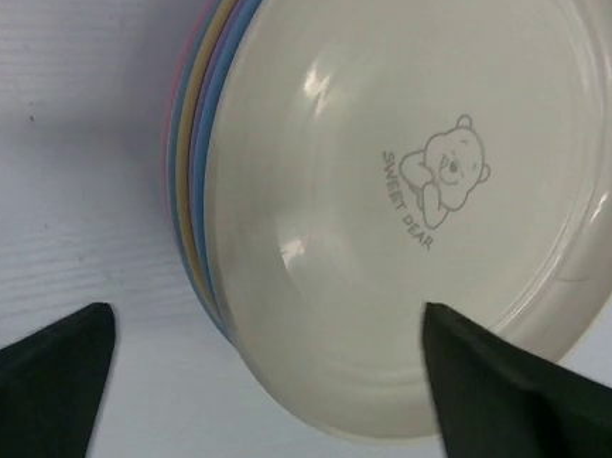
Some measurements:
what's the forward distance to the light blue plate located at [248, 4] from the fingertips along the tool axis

2.8 in

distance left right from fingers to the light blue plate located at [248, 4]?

0.2 in to the left

